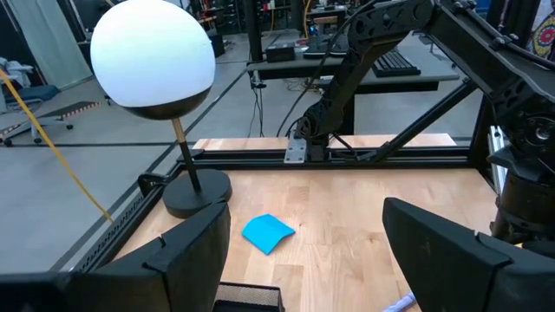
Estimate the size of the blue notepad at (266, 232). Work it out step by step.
True span ≈ 7.0 cm
Endpoints: (255, 246), (278, 219)
Apparent span = √((278 − 255)² + (246 − 219)²) = 35 px
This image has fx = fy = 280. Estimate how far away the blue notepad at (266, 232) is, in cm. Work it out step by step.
Depth = focal length × true span ÷ apparent span = 280 × 7.0 ÷ 35 = 56.0 cm
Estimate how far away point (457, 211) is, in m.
0.54
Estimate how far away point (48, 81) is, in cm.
483.2
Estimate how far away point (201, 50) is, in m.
0.48
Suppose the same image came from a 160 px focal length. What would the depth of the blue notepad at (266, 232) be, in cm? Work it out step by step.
Depth = focal length × true span ÷ apparent span = 160 × 7.0 ÷ 35 = 32.0 cm
